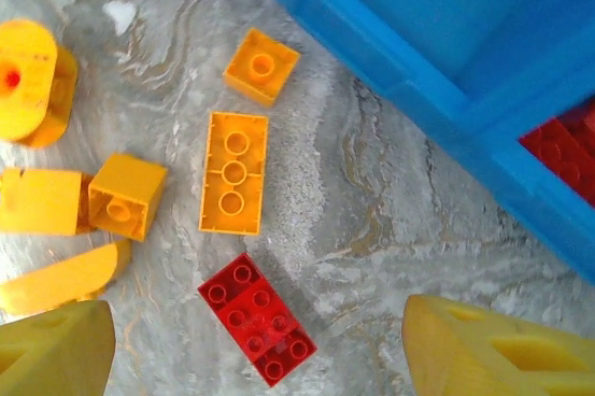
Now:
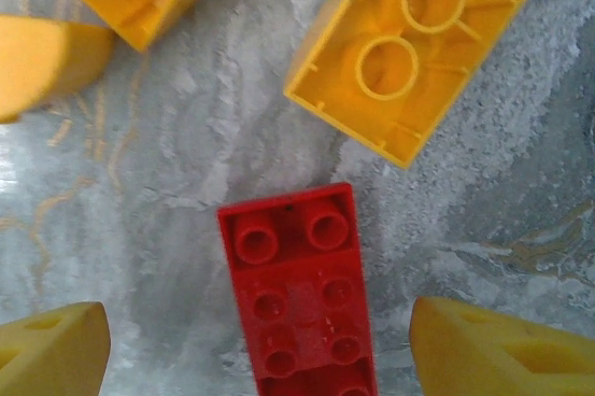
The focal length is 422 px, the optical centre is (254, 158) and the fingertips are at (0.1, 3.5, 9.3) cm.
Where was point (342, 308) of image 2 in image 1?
[267, 304]
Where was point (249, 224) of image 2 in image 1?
[210, 286]
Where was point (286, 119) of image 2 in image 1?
[214, 240]
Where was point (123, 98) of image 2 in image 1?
[143, 264]
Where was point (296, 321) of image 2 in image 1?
[252, 322]
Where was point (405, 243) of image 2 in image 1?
[298, 269]
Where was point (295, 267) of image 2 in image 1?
[240, 297]
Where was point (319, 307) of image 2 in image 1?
[258, 310]
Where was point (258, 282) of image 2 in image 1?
[227, 311]
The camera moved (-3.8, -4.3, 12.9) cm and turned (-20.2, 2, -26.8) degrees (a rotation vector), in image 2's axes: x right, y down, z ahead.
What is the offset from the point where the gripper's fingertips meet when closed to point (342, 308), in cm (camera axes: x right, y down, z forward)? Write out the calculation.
In image 1: (267, 304)
Lens distortion: small
With the camera's turn undone = (267, 304) rotated by (20.2, -2, 26.8) degrees = (222, 142)
Disparity in y = 142 - 308 = -166 px
Pixels from centre = 142 - 158 = -16 px
Depth = (focal length · move down - pixels from centre · move ahead) / disparity = (422 · (-4.3) - (-16) · 12.9) / (-166) = (-1814.6 - (-206.4)) / (-166) = -1608.2 / (-166) = 9.7 cm
Right of the camera = (x - centre x) · depth / focal length = (342 - 254) · 9.7 / 422 = 2.0 cm
Down from the camera = (y - centre y) · depth / focal length = (308 - 158) · 9.7 / 422 = 3.4 cm
Offset = (right, down, depth) - fingertips = (2.0, 3.4, 9.7) - (0.1, 3.5, 9.3) = (1.9, -0.1, 0.4) cm
Is that point where the fingertips would close? yes
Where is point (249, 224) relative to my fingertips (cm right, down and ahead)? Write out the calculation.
In image 1: (210, 286)
Lens distortion: small
With the camera's turn undone = (210, 286) rotated by (20.2, -2, 26.8) degrees = (179, 103)
Disparity in y = 103 - 224 = -121 px
Pixels from centre = 103 - 158 = -55 px
Depth = (focal length · move down - pixels from centre · move ahead) / disparity = (422 · (-4.3) - (-55) · 12.9) / (-121) = (-1814.6 - (-709.5)) / (-121) = -1105.1 / (-121) = 9.1 cm
Right of the camera = (x - centre x) · depth / focal length = (249 - 254) · 9.1 / 422 = -0.1 cm
Down from the camera = (y - centre y) · depth / focal length = (224 - 158) · 9.1 / 422 = 1.4 cm
Offset = (right, down, depth) - fingertips = (-0.1, 1.4, 9.1) - (0.1, 3.5, 9.3) = (-0.2, -2.1, -0.2) cm
Is that point where the fingertips would close? no
